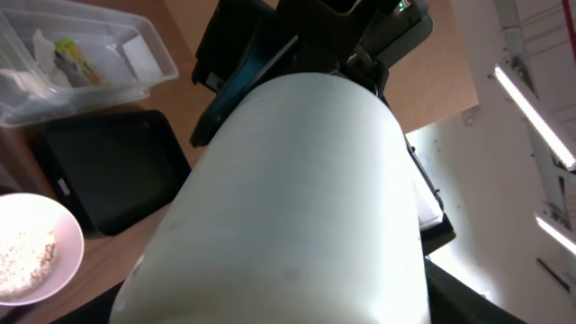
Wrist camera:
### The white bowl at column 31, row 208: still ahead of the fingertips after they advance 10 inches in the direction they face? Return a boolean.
false

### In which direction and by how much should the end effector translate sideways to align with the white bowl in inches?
left: 12.2 inches

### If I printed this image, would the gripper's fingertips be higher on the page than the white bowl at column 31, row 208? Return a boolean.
false

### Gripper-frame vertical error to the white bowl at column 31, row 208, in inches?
down: 5.1 inches

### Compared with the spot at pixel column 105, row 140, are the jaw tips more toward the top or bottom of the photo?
bottom

